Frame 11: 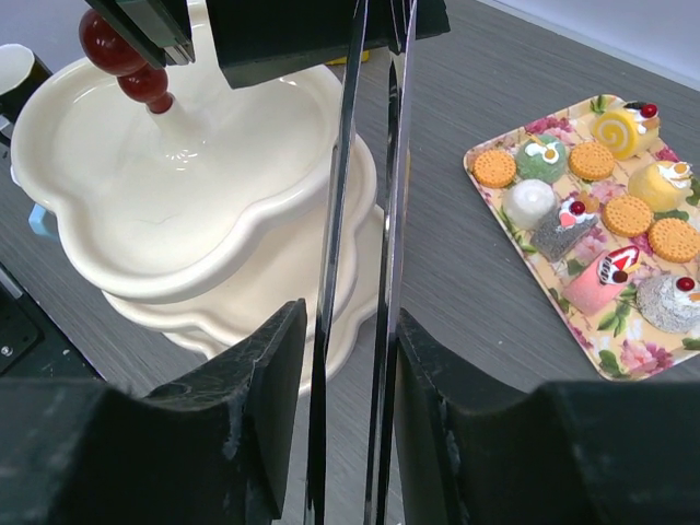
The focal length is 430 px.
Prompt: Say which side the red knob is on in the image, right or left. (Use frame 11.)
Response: left

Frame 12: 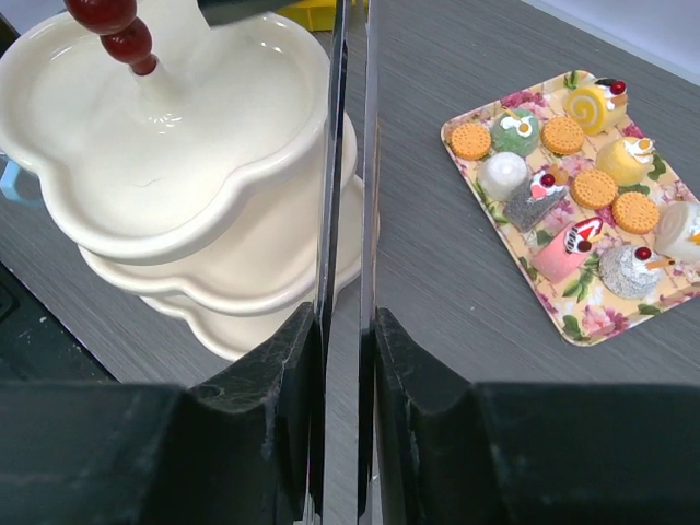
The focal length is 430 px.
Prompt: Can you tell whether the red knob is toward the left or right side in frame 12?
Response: left

